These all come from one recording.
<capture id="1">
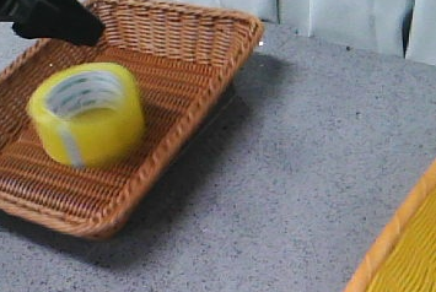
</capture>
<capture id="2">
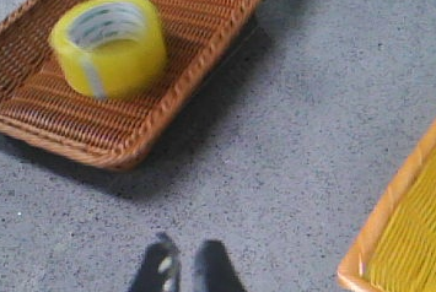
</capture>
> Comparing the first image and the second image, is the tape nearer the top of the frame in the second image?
Yes
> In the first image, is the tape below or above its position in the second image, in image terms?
Below
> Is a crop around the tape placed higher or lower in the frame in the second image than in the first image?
Higher
